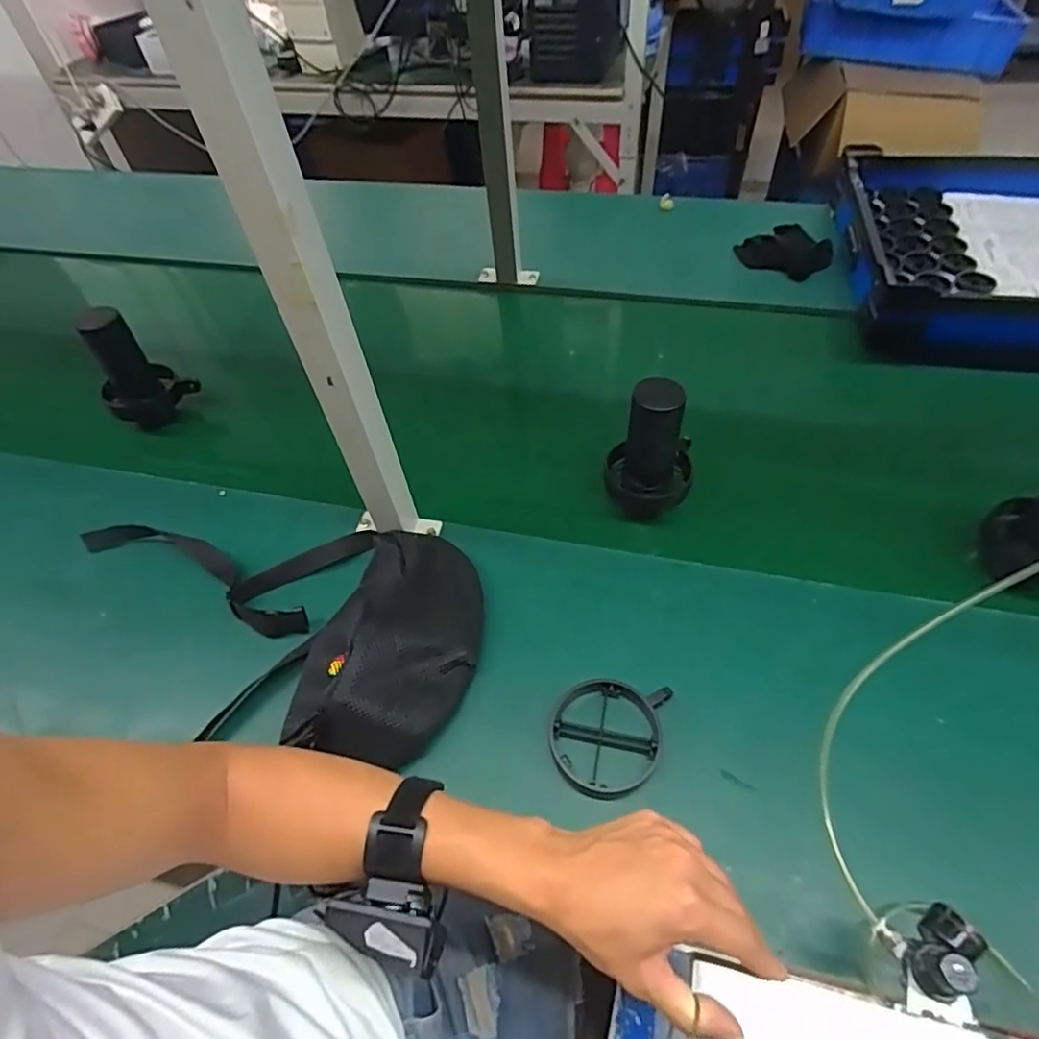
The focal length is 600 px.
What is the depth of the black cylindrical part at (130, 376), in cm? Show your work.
Edge pixels: (76, 327), (177, 415)
Actual span ≈ 18.0 cm
Span in pixels = √((177 − 76)² + (415 − 327)²) = 134 px
Distance = focal length × actual span ÷ span in pixels = 600 × 18.0 ÷ 134 = 80.6 cm
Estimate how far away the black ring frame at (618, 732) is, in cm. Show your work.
Edge pixels: (548, 737), (662, 737)
Actual span ≈ 10.4 cm
Span in pixels = 662 − 548 = 114 px
Distance = focal length × actual span ÷ span in pixels = 600 × 10.4 ÷ 114 = 54.7 cm
